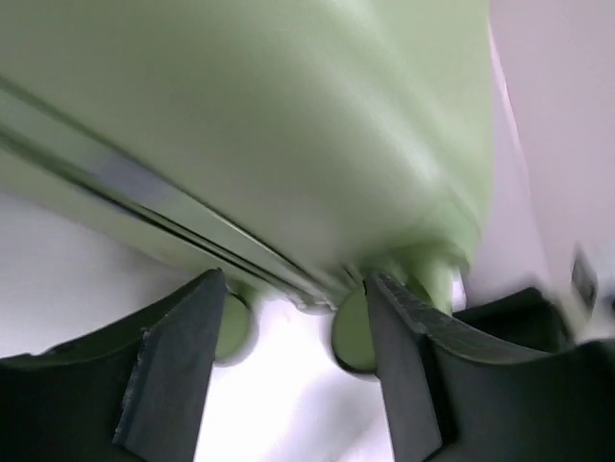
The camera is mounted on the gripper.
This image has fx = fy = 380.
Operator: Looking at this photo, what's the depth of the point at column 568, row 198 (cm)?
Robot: The point at column 568, row 198 sits 70.1 cm from the camera.
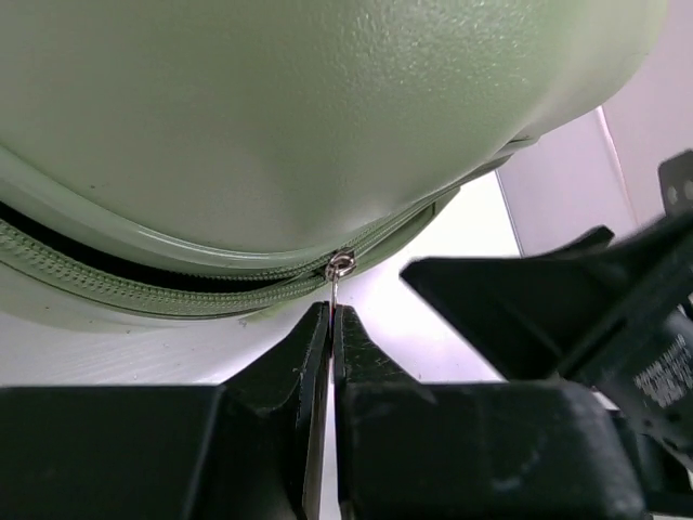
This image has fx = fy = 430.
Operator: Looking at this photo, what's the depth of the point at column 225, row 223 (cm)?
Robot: The point at column 225, row 223 sits 10.1 cm from the camera.
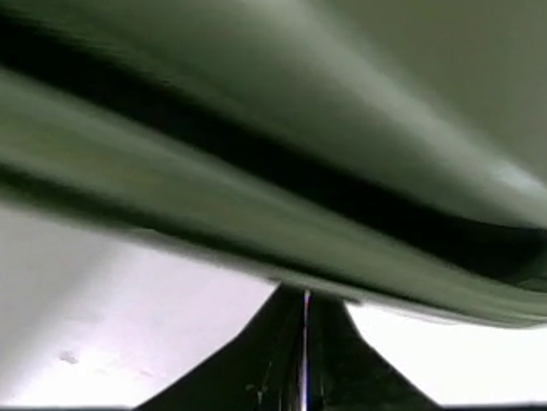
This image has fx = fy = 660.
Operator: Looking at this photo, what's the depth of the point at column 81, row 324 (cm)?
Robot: The point at column 81, row 324 sits 17.7 cm from the camera.
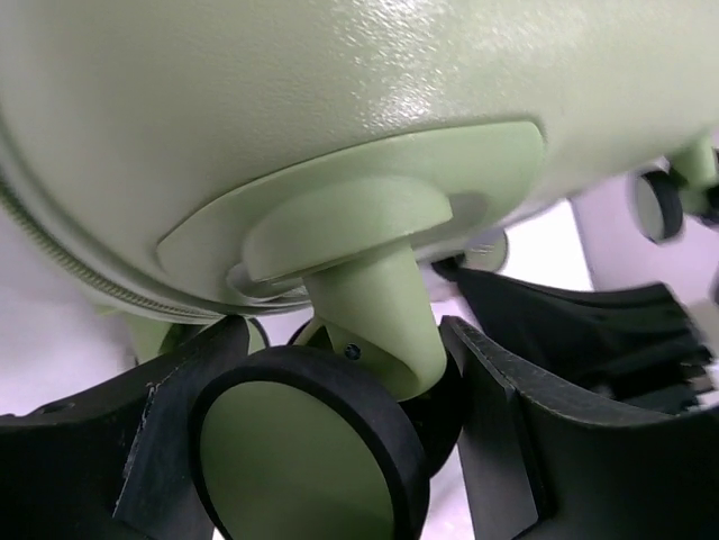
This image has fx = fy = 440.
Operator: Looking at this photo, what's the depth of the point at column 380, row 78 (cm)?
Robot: The point at column 380, row 78 sits 7.7 cm from the camera.
